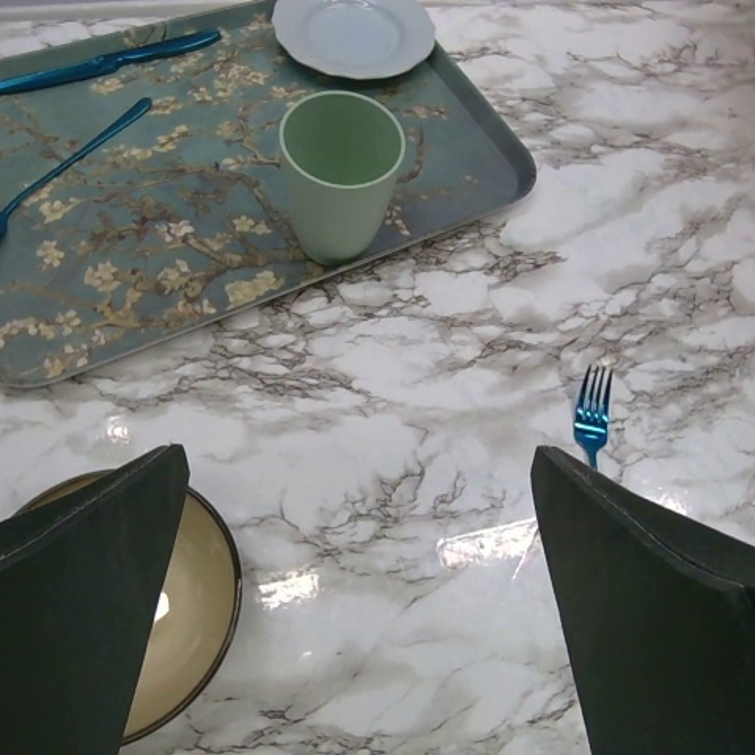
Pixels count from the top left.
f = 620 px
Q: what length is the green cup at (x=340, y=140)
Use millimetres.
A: 112 millimetres
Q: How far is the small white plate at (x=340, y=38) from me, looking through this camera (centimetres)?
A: 56.7 centimetres
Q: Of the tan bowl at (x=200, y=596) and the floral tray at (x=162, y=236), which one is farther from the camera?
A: The floral tray
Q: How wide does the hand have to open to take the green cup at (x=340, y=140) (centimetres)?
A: 6.6 centimetres
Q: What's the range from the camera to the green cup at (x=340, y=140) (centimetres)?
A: 41.5 centimetres
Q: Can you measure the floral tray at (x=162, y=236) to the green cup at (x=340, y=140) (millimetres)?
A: 154 millimetres
